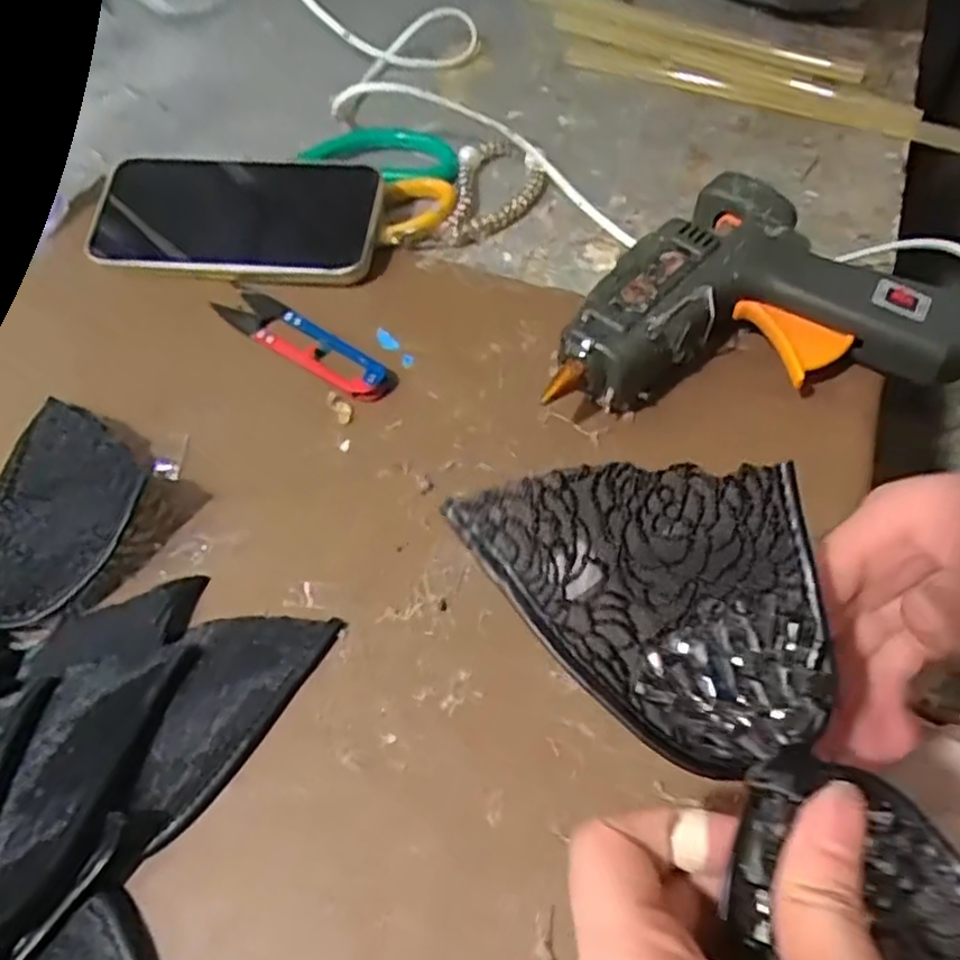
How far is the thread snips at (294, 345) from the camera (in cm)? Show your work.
Edges: (238, 291), (393, 388)
Physical span across the line of sight ≈ 9.4 cm
Span in the image = √((393 - 238)² + (388 - 291)²) = 183 px
Focal length ≈ 760 px
Depth = focal length · physical span / span in the image = 760 · 9.4 / 183 = 39.0 cm
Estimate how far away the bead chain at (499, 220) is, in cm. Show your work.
Edges: (438, 240), (544, 173)
Physical span across the line of sight ≈ 7.4 cm
Span in the image = √((544 - 438)² + (240 - 173)²) = 125 px
Depth = focal length · physical span / span in the image = 760 · 7.4 / 125 = 45.0 cm
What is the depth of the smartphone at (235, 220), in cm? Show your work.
Edges: (92, 219), (380, 228)
Physical span across the line of sight ≈ 15.9 cm
Span in the image = √((380 - 92)² + (228 - 219)²) = 288 px
Depth = focal length · physical span / span in the image = 760 · 15.9 / 288 = 42.0 cm
